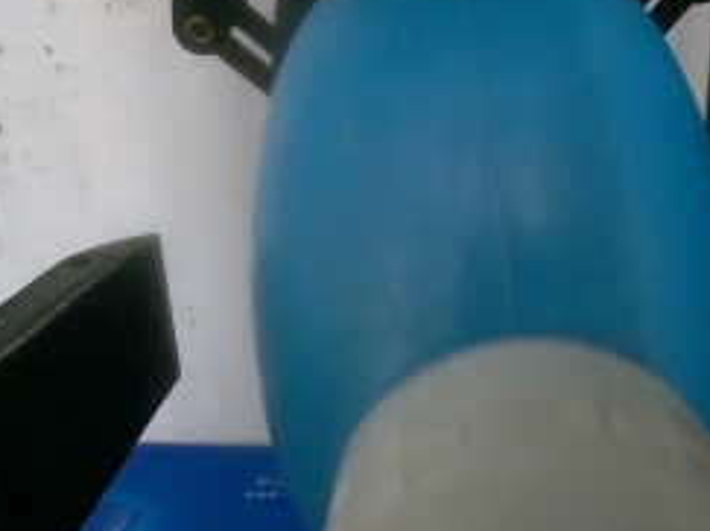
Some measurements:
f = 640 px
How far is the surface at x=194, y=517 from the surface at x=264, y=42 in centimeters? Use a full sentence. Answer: distance from the surface at x=194, y=517 to the surface at x=264, y=42 is roughly 21.4 cm
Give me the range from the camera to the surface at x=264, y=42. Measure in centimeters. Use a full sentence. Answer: The estimated depth of the surface at x=264, y=42 from the camera is 11.3 cm.
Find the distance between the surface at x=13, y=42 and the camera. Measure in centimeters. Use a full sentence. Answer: Judging by eye, the surface at x=13, y=42 is 26.8 cm from the camera.
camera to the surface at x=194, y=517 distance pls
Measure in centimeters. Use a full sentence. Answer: The z-distance from the camera to the surface at x=194, y=517 is 26.7 cm.
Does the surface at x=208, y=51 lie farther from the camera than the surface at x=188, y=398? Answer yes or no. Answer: no
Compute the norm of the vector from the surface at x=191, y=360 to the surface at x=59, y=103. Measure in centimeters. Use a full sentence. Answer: The vector from the surface at x=191, y=360 to the surface at x=59, y=103 has a length of 12.5 cm.
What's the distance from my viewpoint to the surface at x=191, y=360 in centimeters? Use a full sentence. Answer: From where the picture was taken, the surface at x=191, y=360 is about 30.4 cm away.
